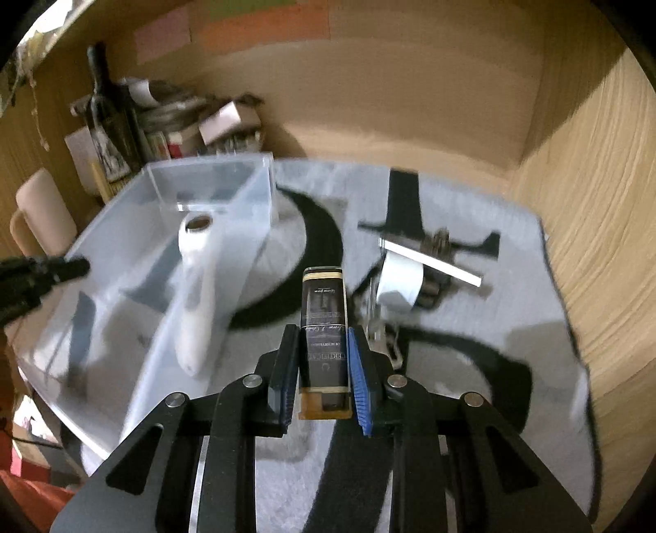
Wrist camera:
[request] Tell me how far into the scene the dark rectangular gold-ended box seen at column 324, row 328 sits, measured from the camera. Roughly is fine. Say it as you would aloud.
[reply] one hundred fourteen millimetres
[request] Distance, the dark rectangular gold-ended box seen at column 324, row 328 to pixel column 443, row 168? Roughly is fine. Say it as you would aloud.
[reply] three hundred fifty-eight millimetres
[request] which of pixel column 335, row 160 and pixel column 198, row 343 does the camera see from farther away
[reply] pixel column 335, row 160
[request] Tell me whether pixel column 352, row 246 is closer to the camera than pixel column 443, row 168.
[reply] yes
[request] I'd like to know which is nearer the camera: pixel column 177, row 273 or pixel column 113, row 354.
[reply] pixel column 113, row 354
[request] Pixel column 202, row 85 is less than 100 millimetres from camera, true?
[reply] no
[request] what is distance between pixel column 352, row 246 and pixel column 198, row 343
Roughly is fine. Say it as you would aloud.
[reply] one hundred sixty-two millimetres
